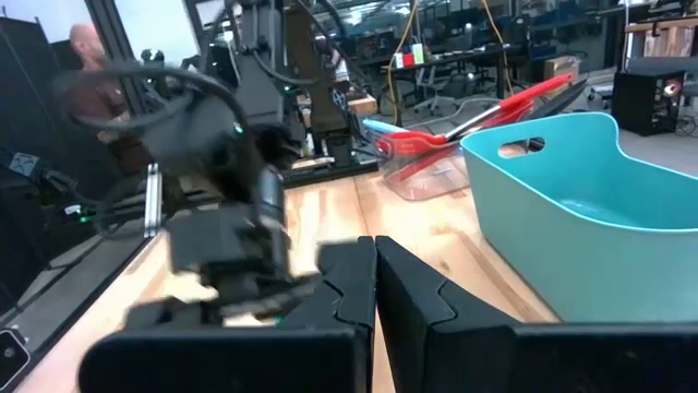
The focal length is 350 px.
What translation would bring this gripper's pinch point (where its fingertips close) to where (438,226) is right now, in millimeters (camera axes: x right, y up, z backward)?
(113, -21, -373)

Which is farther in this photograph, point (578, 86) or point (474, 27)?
point (474, 27)

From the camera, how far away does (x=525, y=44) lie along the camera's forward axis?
12.495 feet

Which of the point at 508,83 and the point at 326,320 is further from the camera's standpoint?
the point at 508,83

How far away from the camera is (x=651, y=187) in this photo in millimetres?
375

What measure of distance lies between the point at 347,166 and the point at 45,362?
544 millimetres

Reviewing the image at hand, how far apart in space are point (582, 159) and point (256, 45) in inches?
15.20

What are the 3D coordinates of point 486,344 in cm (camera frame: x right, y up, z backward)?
(1.7, -1.8, -4.4)

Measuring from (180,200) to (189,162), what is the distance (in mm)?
571

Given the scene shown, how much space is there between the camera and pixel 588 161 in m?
0.42

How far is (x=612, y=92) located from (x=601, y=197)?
3677mm

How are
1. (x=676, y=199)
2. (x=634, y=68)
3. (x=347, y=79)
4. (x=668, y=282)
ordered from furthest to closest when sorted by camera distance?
(x=634, y=68), (x=347, y=79), (x=676, y=199), (x=668, y=282)

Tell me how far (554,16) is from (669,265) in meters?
4.54

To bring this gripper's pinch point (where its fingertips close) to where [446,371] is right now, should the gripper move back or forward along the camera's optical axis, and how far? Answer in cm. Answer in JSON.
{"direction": "back", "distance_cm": 5.4}

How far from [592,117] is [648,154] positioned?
2.92 meters

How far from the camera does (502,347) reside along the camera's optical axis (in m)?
0.04

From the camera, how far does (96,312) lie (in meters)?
0.43

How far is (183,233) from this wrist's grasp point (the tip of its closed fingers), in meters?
0.17

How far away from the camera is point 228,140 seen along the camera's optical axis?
0.22 m

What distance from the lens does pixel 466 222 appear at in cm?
48.0

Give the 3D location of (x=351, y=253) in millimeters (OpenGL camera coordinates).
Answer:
(1, -14, -91)

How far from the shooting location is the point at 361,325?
0.185ft

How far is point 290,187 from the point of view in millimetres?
739

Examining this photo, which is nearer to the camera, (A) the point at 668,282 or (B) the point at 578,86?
(A) the point at 668,282

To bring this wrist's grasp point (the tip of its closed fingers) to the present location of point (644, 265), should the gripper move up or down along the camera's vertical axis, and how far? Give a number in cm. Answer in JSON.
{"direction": "down", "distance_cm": 2.5}

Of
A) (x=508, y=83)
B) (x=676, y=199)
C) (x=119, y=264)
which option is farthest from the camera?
(x=508, y=83)

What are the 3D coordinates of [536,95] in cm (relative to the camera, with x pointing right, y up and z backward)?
(30.4, 16.5, -56.9)
